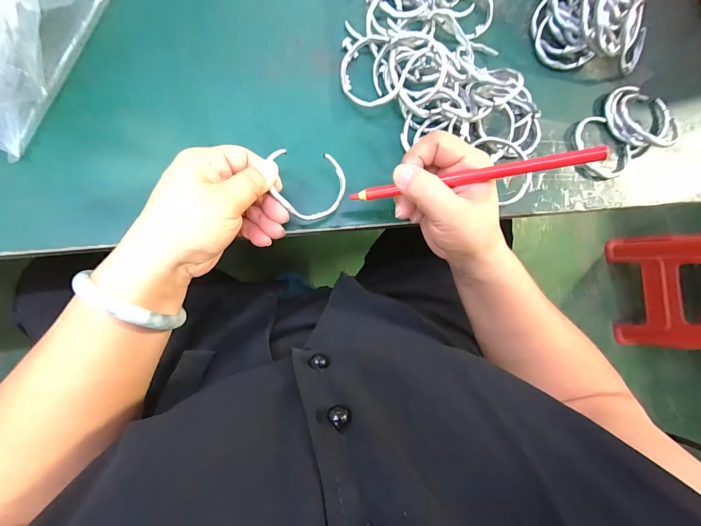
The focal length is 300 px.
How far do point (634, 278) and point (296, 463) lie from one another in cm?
135.7

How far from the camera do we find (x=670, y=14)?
1.047 feet

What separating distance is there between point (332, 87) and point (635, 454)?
0.330 meters

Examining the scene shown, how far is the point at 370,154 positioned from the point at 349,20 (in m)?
0.132

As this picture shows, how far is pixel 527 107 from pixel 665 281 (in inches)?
42.06

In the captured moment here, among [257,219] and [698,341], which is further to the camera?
[698,341]

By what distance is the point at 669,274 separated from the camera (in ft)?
3.044

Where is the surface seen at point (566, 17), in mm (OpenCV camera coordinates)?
(210, -238, 292)

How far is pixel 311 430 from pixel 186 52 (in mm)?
320

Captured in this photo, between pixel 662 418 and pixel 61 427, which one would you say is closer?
pixel 61 427

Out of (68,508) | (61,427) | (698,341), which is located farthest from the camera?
(698,341)

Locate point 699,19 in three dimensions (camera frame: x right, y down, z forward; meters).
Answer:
(0.380, -0.265, 0.328)

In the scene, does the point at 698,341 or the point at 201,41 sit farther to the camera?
the point at 698,341

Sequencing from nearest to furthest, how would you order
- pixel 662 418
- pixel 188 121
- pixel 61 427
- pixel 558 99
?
pixel 61 427 < pixel 188 121 < pixel 558 99 < pixel 662 418

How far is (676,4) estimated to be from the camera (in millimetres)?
324

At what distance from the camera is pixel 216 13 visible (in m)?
0.272

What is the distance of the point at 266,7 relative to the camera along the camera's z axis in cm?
27.8

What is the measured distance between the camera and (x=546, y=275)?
1.111 m

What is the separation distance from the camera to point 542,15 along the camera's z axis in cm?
30.6

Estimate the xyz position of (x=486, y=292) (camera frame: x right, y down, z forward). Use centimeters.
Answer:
(11.3, 2.5, 25.1)

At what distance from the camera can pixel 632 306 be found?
3.496 feet

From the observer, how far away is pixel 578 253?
108.4 centimetres

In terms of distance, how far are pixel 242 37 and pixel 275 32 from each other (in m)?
0.030
